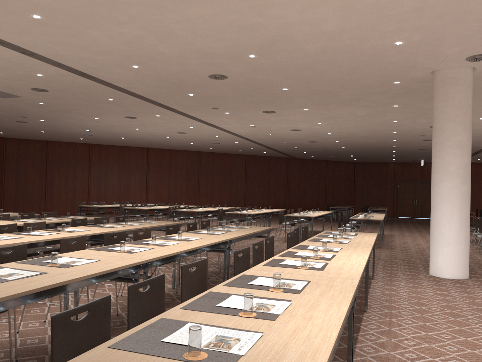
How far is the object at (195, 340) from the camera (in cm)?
174.7
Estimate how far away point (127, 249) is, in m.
4.751
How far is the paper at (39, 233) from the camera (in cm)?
606.4
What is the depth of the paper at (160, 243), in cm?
538.9
